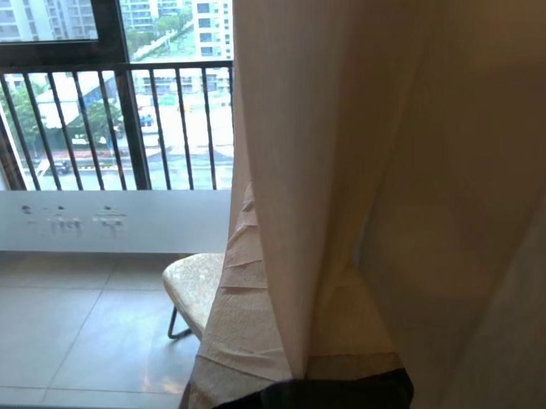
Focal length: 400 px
Measure how much further back the surface at 13,330 is relative to the surface at 48,389. (in m) Answer in JSON.
Answer: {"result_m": 0.24}
Do you think the surface at 188,282 or the surface at 7,352 is closer to the camera? Answer in JSON.
Answer: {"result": "surface at 188,282"}
i need the depth for the surface at 135,348
(in m) Answer in JSON.
Answer: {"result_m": 1.65}
Depth to the surface at 96,386, please. (in m) Answer in JSON.
Answer: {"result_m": 1.50}
Estimate how far from the lens the surface at 12,346 is. (in m) Answer in JSON.
Answer: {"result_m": 1.67}
